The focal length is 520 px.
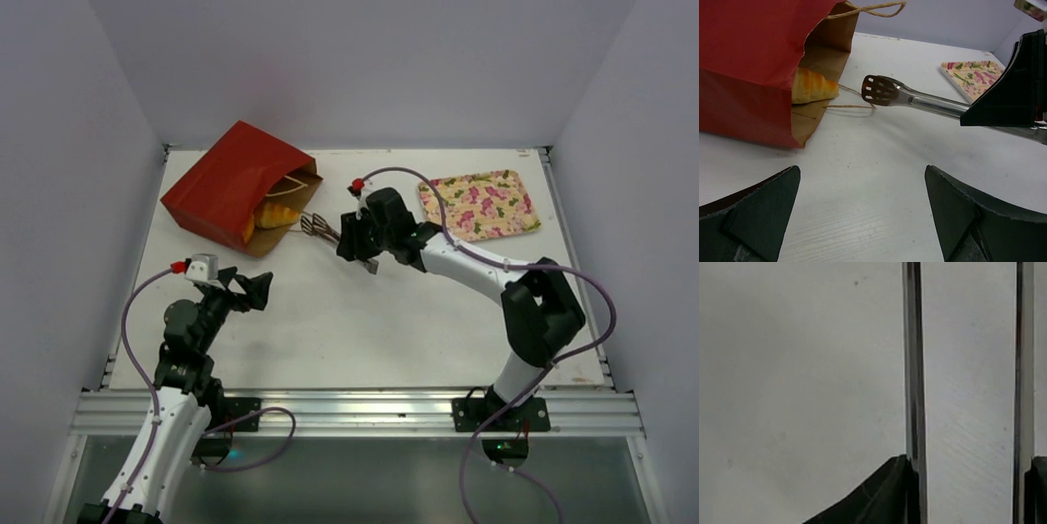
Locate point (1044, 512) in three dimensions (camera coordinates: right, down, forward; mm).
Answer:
(40, 28, 117)

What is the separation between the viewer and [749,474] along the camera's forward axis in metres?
0.35

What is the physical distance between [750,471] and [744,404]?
0.04m

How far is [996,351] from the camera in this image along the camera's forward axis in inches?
10.24

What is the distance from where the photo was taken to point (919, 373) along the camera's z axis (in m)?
0.28

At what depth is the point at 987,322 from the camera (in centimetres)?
26.2

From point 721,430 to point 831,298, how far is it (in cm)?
11.7

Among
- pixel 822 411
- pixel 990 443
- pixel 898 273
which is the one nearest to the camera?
pixel 990 443

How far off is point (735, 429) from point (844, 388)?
0.09 metres

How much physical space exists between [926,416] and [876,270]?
0.285ft

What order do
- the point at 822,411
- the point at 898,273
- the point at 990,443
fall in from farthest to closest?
1. the point at 822,411
2. the point at 898,273
3. the point at 990,443

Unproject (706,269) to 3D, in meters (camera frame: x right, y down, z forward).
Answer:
(-0.108, -0.081, 0.364)

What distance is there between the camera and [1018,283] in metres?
0.25

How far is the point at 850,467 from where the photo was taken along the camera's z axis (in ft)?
1.01

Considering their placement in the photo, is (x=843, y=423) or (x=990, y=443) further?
(x=843, y=423)

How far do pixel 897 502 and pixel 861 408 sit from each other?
0.19 m

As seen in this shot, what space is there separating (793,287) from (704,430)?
114 millimetres

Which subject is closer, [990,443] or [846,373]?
[990,443]

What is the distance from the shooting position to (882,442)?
296 mm

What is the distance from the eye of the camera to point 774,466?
337mm

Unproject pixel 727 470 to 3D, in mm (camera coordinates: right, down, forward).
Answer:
(-91, 49, 357)

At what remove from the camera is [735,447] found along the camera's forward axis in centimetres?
35.4

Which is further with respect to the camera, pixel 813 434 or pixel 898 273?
pixel 813 434
